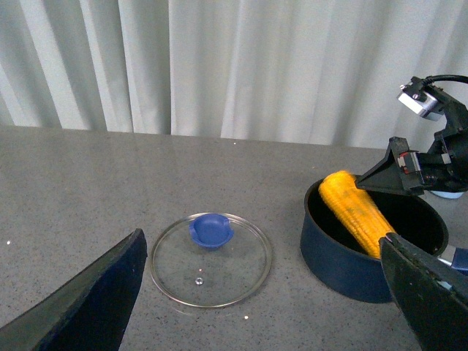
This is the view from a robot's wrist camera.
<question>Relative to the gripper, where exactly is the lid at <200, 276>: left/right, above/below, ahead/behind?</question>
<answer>Move the gripper 5.1 cm left, 22.9 cm down and 18.9 cm forward.</answer>
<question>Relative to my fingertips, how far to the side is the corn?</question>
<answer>Just about 14.1 cm right.</answer>
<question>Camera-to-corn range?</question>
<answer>Depth: 37.5 cm.</answer>
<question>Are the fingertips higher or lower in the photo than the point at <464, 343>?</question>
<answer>The fingertips are higher in the photo.</answer>
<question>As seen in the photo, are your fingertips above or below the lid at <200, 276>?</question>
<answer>The fingertips appear above the lid at <200, 276> in the photo.</answer>
